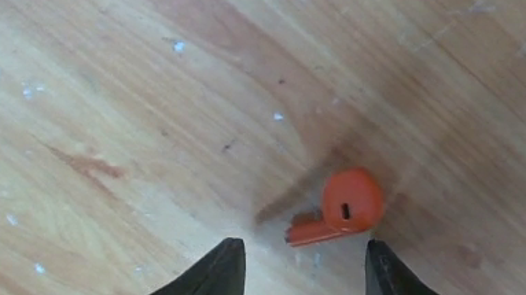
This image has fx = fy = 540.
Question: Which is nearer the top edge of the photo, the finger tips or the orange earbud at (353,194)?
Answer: The orange earbud at (353,194) is closer to the top edge than the finger tips.

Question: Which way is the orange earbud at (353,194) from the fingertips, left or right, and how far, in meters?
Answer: My estimate is 0.013 m right.

